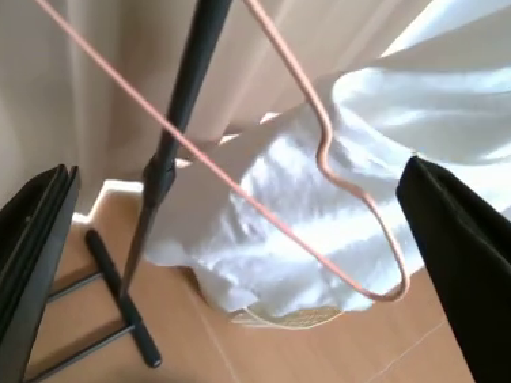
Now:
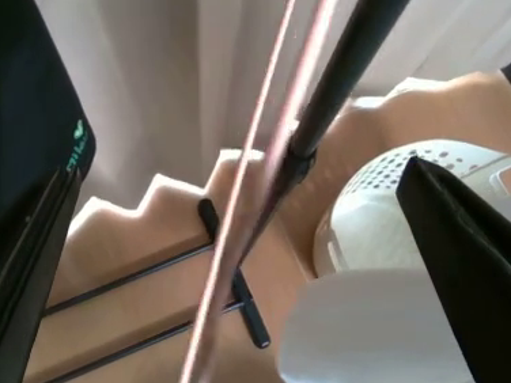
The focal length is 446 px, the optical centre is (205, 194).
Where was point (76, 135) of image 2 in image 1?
out of view
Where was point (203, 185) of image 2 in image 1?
[86, 214]
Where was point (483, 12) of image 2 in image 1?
[317, 59]
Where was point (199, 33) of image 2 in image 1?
[77, 71]
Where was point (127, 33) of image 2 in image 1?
[8, 70]
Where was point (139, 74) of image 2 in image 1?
[21, 108]
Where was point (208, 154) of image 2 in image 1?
[92, 184]
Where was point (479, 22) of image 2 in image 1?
[315, 66]
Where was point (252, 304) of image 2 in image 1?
[142, 327]
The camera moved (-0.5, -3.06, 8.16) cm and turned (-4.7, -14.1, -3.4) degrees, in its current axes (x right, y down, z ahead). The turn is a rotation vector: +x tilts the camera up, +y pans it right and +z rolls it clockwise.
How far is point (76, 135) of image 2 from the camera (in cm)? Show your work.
Match in image 1: out of view, so can't triangulate
Depth by eye ≈ 51.3 cm
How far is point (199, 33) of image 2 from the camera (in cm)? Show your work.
Match in image 1: (77, 71)
Lens distortion: small
With the camera's turn undone = (77, 71) rotated by (4.7, 14.1, 3.4) degrees = (197, 32)
Disparity in x = 197 - 199 = -2 px, too small to triangulate
Depth by eye ≈ 63.1 cm
